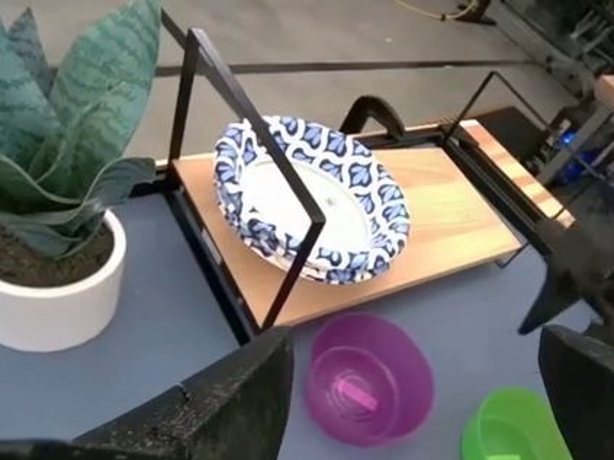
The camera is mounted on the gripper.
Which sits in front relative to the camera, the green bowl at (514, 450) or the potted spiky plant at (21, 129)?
The potted spiky plant
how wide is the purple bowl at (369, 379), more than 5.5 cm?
Yes
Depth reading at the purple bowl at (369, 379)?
45.0 cm
